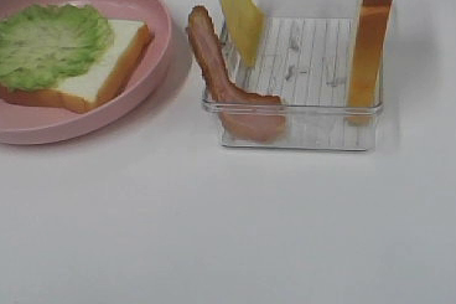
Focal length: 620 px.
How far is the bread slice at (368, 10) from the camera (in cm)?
43.4
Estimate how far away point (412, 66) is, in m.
0.539
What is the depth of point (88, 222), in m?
0.443
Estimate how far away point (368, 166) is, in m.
0.467
